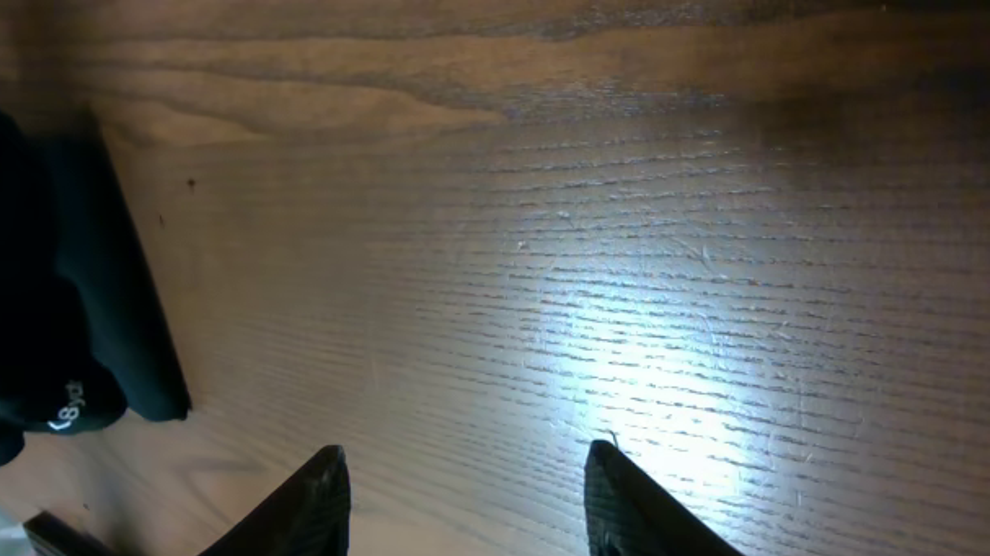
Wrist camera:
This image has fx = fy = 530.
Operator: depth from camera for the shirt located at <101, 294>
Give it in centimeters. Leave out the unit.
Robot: 28.1
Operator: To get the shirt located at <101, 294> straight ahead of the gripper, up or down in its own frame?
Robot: down
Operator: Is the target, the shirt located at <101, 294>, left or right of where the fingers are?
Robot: left
